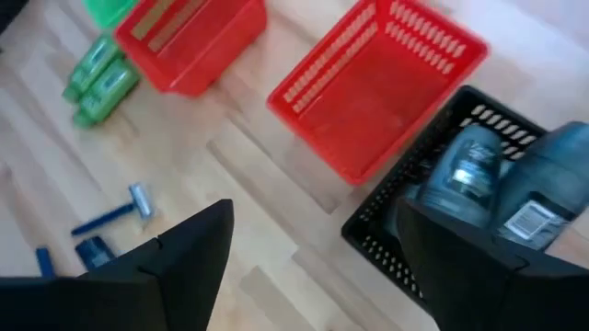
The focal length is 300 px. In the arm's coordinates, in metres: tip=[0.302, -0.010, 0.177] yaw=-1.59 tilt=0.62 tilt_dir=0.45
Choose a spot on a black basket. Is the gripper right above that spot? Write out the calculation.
Black basket: pixel (375, 228)
Going straight down, the gripper lands at: (358, 216)
Error right in the picture ≈ 0.010 m
Error up in the picture ≈ -0.010 m
Picture right, in the arm's axes = (cos(yaw), sin(yaw)) = (cos(-1.59), sin(-1.59)) = (-0.019, -1.000)
Picture up, in the arm's axes = (-sin(yaw), cos(yaw)) = (1.000, -0.019)
Move = error right × picture right + error up × picture up = 0.010 × (-0.019, -1.000) + (-0.010) × (1.000, -0.019) = (-0.010, -0.010) m
Target = tip + move = (0.302, -0.010) + (-0.010, -0.010) = (0.292, -0.020) m
Length of the move = √((-0.010)² + (-0.010)²) = 0.014 m
Lined up (within 0.02 m)? 0.014 < 0.02, so yes
